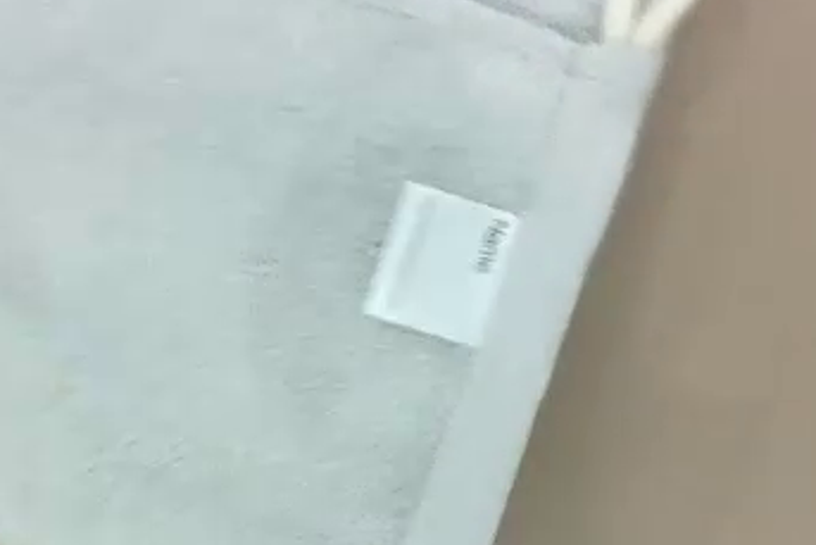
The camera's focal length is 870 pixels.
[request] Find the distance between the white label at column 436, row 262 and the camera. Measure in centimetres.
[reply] 19.4
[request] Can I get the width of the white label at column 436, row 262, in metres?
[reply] 0.027
